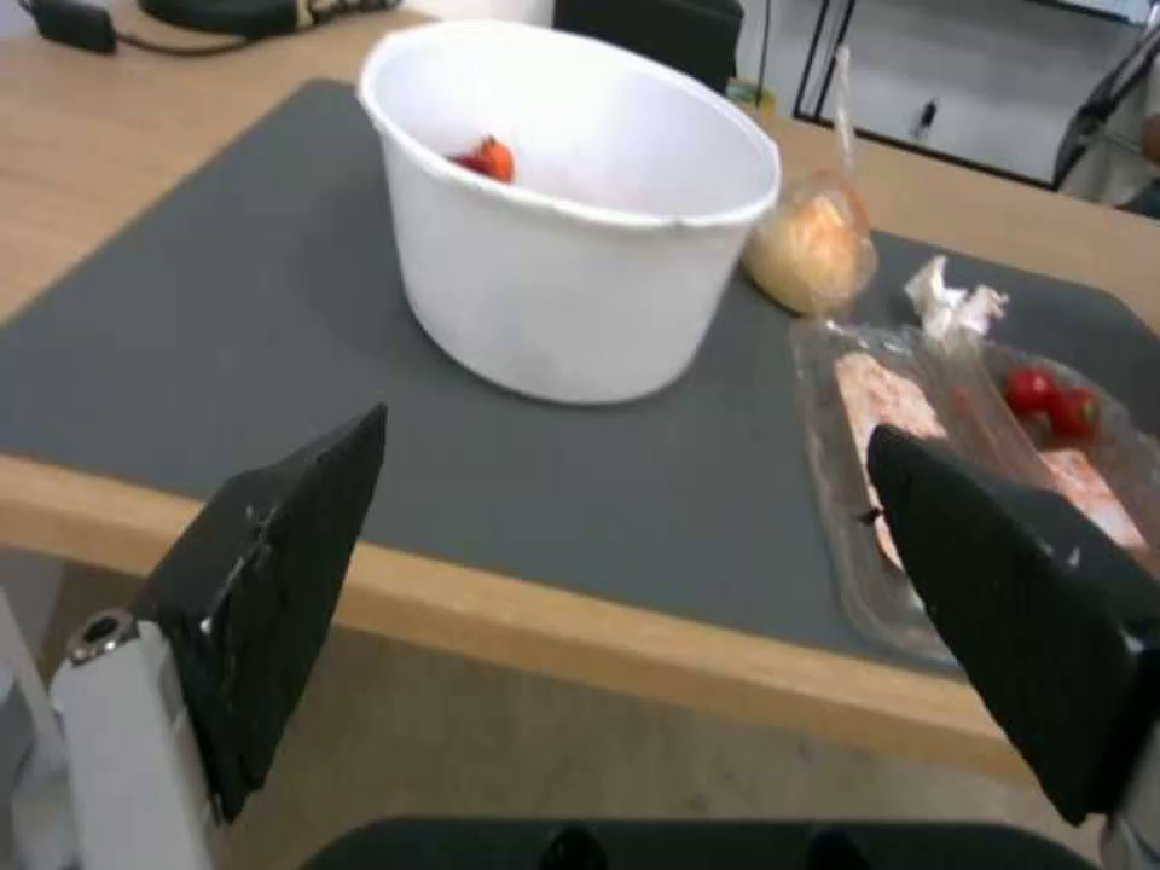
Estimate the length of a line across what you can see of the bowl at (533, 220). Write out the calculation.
True size ≈ 20.8 cm
Edges: (472, 371), (605, 43)
Size in pixels = √((605 - 472)² + (371 - 43)²) = 354 px
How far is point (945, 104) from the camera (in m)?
2.813
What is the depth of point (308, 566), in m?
0.093
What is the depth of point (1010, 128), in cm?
283.3
